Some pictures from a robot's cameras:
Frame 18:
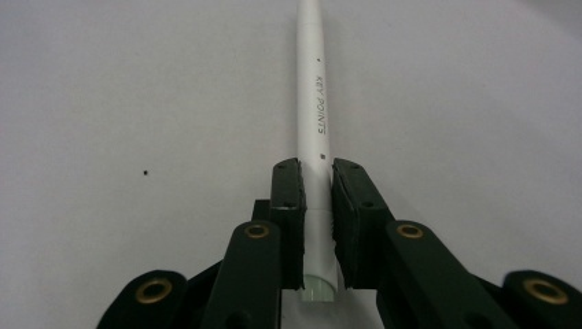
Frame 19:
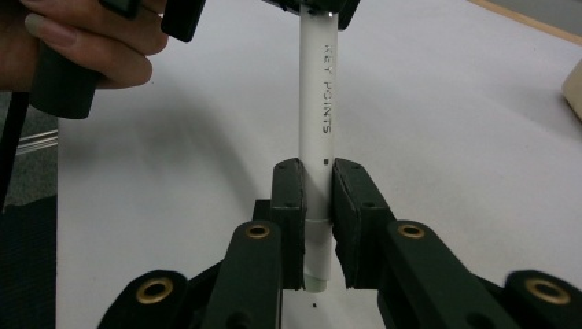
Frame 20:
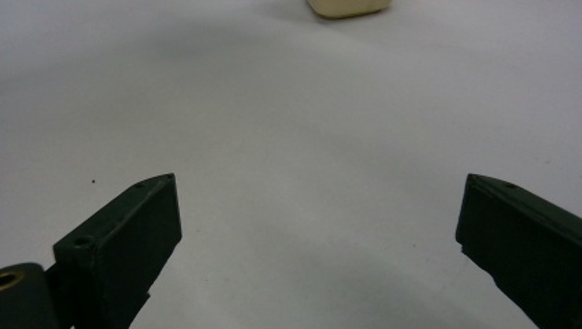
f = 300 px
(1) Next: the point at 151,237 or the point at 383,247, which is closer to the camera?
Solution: point at 151,237
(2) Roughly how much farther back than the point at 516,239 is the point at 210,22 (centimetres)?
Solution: 23.8
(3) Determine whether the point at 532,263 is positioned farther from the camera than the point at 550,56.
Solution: no
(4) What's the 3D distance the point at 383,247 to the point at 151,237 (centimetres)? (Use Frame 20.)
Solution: 10.1
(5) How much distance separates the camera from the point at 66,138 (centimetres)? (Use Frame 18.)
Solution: 13.4
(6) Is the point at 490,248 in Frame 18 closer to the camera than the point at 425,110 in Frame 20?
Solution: yes
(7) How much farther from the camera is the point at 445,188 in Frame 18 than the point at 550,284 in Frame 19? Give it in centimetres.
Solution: 6.7
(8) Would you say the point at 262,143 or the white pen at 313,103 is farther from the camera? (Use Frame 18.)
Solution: point at 262,143
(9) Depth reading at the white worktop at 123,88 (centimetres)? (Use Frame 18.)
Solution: 14.8
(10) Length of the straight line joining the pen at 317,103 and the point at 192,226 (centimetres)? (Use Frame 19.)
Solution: 10.9
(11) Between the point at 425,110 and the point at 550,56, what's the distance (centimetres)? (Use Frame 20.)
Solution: 11.8
